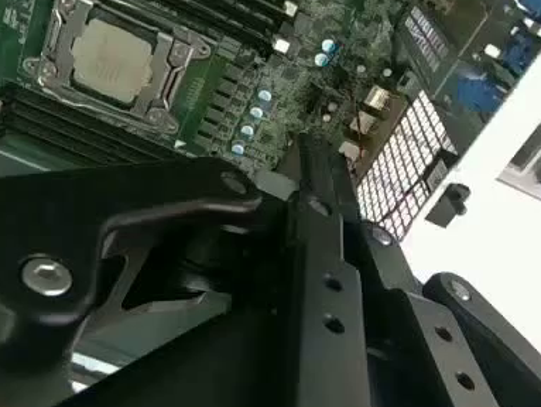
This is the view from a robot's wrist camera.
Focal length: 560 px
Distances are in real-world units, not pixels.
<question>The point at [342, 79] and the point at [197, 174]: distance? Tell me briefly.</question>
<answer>Best guess: 24.6 centimeters.</answer>
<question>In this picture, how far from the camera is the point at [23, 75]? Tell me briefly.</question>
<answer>Roughly 35.1 centimeters.</answer>
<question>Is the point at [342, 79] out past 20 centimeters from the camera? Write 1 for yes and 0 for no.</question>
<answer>1</answer>
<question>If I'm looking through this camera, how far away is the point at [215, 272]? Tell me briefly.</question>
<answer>I'd estimate 11.3 centimeters.</answer>
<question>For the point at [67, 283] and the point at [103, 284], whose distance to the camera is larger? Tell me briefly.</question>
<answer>The point at [103, 284] is the more distant one.</answer>
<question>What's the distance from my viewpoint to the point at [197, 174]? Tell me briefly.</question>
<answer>Close to 11.3 centimeters.</answer>
